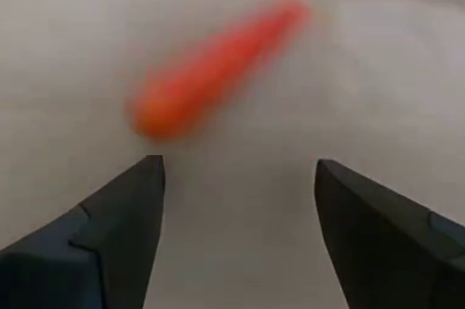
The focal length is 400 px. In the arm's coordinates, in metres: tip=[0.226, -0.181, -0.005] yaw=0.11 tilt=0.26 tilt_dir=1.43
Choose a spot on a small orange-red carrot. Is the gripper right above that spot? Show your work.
Small orange-red carrot: at (216, 70)
Spot straight below the gripper: (241, 167)
Gap right in the image ≈ -0.007 m
Gap up in the image ≈ 0.028 m
Image right, in the arm's axes = (cos(yaw), sin(yaw)) = (cos(0.11), sin(0.11)) = (0.994, 0.110)
Image up, in the arm's axes = (-sin(yaw), cos(yaw)) = (-0.110, 0.994)
Move = gap right × image right + gap up × image up = -0.007 × (0.994, 0.110) + 0.028 × (-0.110, 0.994) = (-0.010, 0.027) m
Target = tip + move = (0.226, -0.181) + (-0.010, 0.027) = (0.216, -0.154) m
Length of the move = √((-0.010)² + 0.027²) = 0.029 m
Lined up (within 0.02 m)? 0.029 ≥ 0.02, so no
